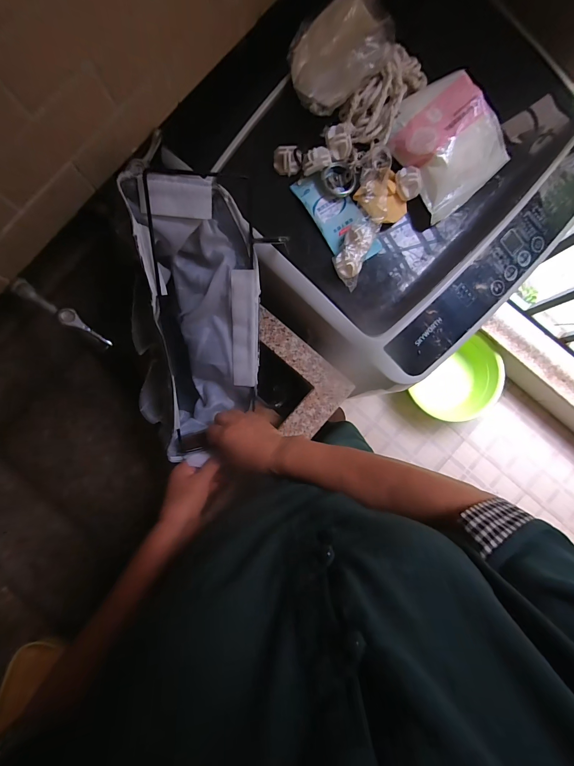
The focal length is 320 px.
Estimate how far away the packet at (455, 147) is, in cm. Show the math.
Edges: (417, 91), (475, 193)
Physical span: about 14.8 cm
Span in pixels = sqrt((475 - 417)^2 + (193 - 91)^2) = 117 px
Distance = focal length * physical span / span in pixels = 320 * 14.8 / 117 = 40.5 cm
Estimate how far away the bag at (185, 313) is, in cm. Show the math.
Edges: (170, 174), (200, 465)
Physical span: about 42.2 cm
Span in pixels = sqrt((200 - 170)^2 + (465 - 174)^2) = 293 px
Distance = focal length * physical span / span in pixels = 320 * 42.2 / 293 = 46.1 cm
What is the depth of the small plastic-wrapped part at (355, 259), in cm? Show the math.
Edges: (369, 219), (341, 280)
Physical span: about 8.7 cm
Span in pixels = sqrt((369 - 341)^2 + (280 - 219)^2) = 67 px
Distance = focal length * physical span / span in pixels = 320 * 8.7 / 67 = 41.6 cm
